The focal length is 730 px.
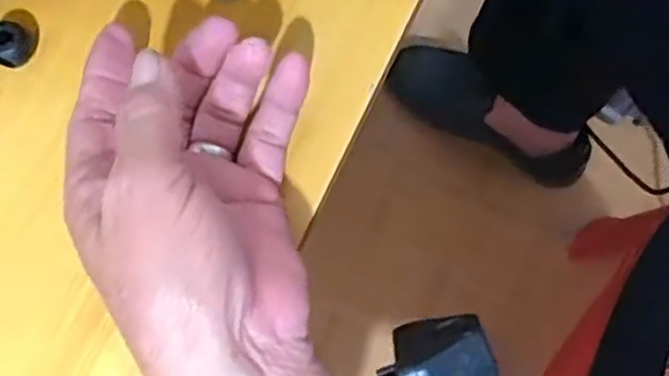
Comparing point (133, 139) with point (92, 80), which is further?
point (92, 80)

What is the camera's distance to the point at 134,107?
0.220 metres

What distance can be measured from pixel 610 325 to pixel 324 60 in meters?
0.222

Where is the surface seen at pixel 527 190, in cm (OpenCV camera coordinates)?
(19.8, 0.5, 76.8)

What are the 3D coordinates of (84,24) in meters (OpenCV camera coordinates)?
(-0.101, -0.065, 0.296)

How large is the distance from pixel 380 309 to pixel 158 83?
1.821 feet

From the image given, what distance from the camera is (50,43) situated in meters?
0.293

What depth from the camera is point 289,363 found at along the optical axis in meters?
0.213

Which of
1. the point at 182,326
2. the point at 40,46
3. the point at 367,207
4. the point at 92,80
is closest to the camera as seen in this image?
the point at 182,326

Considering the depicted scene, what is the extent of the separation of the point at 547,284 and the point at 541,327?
43 mm

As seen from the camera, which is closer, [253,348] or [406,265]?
[253,348]

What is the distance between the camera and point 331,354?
0.755m

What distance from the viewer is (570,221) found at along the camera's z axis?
0.759m

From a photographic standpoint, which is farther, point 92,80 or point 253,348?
point 92,80

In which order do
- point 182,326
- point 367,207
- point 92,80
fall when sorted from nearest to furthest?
point 182,326 < point 92,80 < point 367,207

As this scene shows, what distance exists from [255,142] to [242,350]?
0.277 feet

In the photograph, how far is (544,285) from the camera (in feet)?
2.401

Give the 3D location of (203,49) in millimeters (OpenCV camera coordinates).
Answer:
(-46, -47, 256)

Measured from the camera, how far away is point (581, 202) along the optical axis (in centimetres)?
76.4

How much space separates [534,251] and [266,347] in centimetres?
57.9

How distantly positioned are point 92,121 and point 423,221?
524mm

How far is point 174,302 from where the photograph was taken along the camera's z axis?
19.6 centimetres

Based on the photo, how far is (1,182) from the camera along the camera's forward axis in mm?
279
